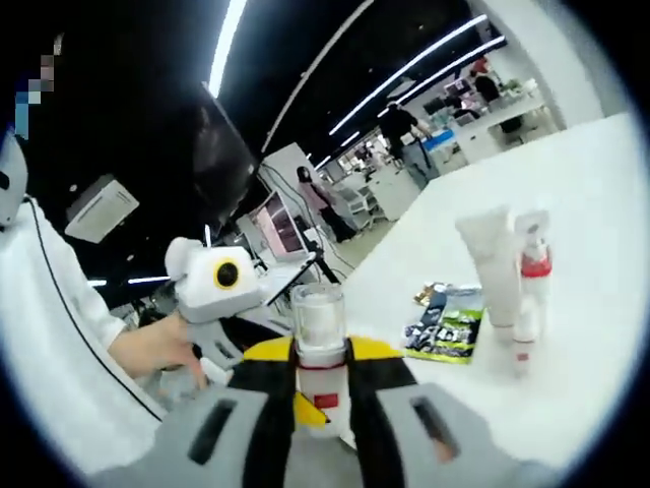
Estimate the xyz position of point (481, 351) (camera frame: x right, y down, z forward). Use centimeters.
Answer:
(21.3, 14.5, 19.9)

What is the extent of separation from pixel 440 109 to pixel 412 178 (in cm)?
279.8

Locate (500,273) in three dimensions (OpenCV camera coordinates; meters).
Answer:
(0.177, 0.031, 0.157)

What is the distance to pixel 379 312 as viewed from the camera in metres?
0.44

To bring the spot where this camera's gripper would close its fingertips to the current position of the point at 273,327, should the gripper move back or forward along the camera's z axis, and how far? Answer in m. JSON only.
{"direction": "forward", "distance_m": 0.048}

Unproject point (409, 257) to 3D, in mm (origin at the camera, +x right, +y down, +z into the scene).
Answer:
(239, 40, 555)

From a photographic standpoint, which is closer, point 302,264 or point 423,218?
point 302,264

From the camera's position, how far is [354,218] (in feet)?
12.06

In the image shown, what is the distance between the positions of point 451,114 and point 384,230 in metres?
2.96

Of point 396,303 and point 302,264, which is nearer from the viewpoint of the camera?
point 396,303

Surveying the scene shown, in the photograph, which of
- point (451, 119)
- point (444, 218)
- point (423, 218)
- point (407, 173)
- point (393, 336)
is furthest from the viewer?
point (451, 119)

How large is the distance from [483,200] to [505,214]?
1.677ft

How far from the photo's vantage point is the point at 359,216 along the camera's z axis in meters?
3.64

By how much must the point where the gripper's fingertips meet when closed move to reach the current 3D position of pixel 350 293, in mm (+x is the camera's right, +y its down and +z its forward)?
(69, 89, 472)

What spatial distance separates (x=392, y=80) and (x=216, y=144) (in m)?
4.81

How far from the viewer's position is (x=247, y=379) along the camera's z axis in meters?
0.07

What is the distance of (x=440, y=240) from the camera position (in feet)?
1.71

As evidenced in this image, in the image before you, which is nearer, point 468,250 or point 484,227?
point 484,227

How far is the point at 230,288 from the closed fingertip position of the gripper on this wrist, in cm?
10.4

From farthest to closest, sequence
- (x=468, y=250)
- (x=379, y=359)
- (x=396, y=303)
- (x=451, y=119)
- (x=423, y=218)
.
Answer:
(x=451, y=119) → (x=423, y=218) → (x=396, y=303) → (x=468, y=250) → (x=379, y=359)

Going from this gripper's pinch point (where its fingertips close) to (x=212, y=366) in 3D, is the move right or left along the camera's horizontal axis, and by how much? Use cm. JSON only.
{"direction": "left", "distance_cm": 9.0}

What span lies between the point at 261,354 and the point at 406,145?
2517 millimetres

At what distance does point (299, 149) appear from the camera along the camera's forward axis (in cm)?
468.1

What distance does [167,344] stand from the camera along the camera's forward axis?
0.551 feet

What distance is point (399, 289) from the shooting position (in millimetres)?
465

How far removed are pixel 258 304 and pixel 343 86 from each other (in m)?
4.53

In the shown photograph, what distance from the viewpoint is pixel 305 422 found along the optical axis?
90mm
